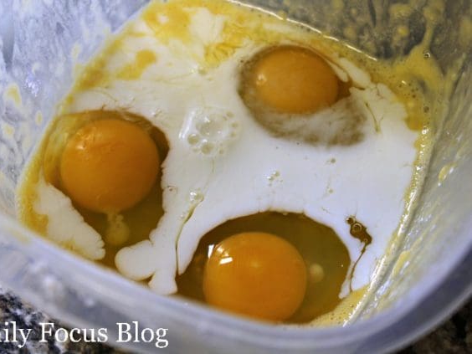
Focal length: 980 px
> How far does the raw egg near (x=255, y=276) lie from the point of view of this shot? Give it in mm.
I'd say 373 millimeters.
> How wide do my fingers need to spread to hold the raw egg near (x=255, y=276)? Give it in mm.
Something like 39 millimeters.
